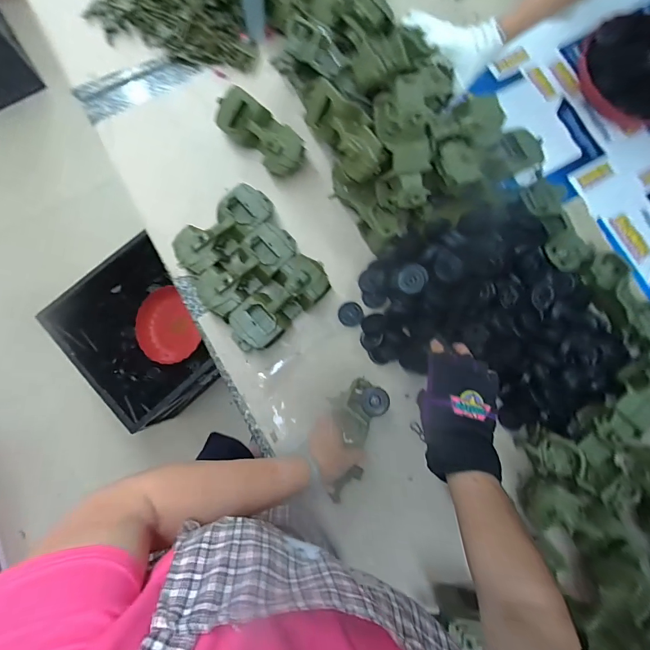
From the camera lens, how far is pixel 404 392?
68.0cm

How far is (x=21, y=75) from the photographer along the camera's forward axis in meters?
1.429

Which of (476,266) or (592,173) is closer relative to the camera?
(476,266)

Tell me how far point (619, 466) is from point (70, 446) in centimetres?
159.6

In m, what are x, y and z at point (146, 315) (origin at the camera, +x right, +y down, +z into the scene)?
(-0.598, -0.035, 1.230)

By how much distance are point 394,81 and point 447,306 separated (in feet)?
1.145

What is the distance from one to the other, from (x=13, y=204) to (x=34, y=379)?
2.363 ft

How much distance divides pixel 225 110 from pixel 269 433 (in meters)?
0.583

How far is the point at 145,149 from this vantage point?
71.2 cm

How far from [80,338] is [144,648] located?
1.210 metres

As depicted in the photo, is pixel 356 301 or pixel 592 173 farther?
pixel 592 173

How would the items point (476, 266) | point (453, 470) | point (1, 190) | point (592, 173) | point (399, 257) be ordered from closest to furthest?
point (453, 470)
point (476, 266)
point (399, 257)
point (592, 173)
point (1, 190)

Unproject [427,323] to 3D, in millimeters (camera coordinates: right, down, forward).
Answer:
(170, -5, 632)

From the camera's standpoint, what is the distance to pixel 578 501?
24.78 inches

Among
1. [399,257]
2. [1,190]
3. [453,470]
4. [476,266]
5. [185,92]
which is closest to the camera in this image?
[453,470]

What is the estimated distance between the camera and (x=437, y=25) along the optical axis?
27.59 inches

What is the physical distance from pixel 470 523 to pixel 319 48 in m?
0.740

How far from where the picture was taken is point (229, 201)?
0.634 metres

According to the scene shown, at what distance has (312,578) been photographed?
263 mm

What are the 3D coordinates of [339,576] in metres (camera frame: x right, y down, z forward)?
(0.010, 0.172, 0.264)

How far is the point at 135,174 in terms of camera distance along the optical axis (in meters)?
0.707

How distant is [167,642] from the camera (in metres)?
0.194

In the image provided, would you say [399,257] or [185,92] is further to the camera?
[185,92]
